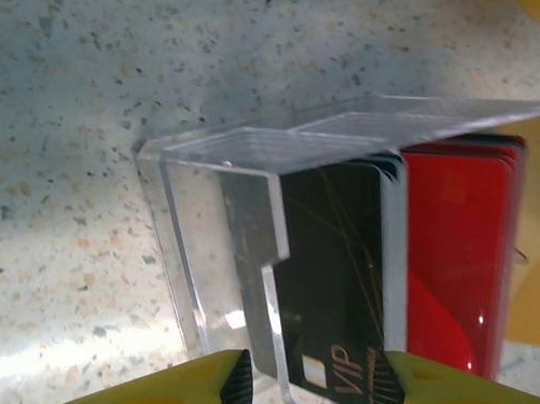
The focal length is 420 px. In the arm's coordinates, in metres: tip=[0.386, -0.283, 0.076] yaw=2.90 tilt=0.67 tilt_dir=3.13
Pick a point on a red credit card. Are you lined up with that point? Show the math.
Red credit card: at (464, 193)
Going straight down, the gripper lands at: (197, 269)
Error right in the picture ≈ 0.057 m
Error up in the picture ≈ 0.031 m
Picture right, in the arm's axes = (cos(yaw), sin(yaw)) = (cos(2.90), sin(2.90)) = (-0.971, 0.239)
Picture up, in the arm's axes = (-sin(yaw), cos(yaw)) = (-0.239, -0.971)
Move = error right × picture right + error up × picture up = 0.057 × (-0.971, 0.239) + 0.031 × (-0.239, -0.971) = (-0.063, -0.016) m
Target = tip + move = (0.386, -0.283) + (-0.063, -0.016) = (0.323, -0.299) m
Length of the move = √((-0.063)² + (-0.016)²) = 0.065 m
Lined up (within 0.02 m)? 0.065 ≥ 0.02, so no
